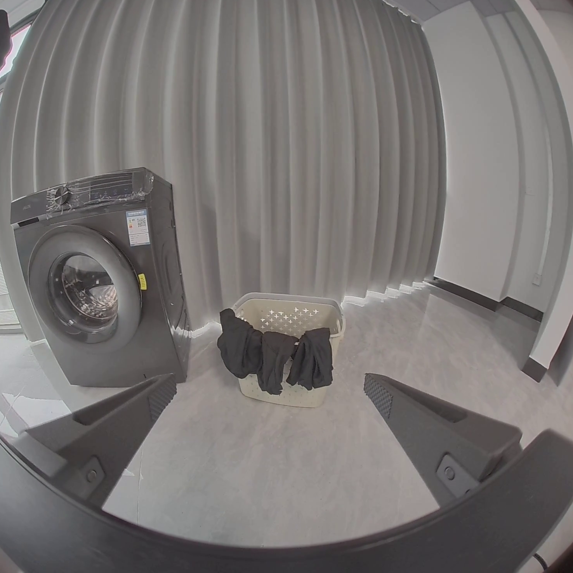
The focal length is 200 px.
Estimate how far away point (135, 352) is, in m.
0.655
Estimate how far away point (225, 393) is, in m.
0.732
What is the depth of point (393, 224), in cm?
134.3
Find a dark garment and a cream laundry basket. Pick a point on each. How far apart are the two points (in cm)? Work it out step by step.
Dark garment: at (312, 360), depth ≈ 50.8 cm
Cream laundry basket: at (291, 315), depth ≈ 81.1 cm
Gap in the image plane ≈ 6.9 cm
Depth gap = 81.1 - 50.8 = 30.3 cm
Distance = sqrt(gap in the image plane^2 + depth gap^2) = sqrt(6.9^2 + 30.3^2) = 31.1 cm
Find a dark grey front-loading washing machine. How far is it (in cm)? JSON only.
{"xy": [97, 249], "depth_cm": 49.9}
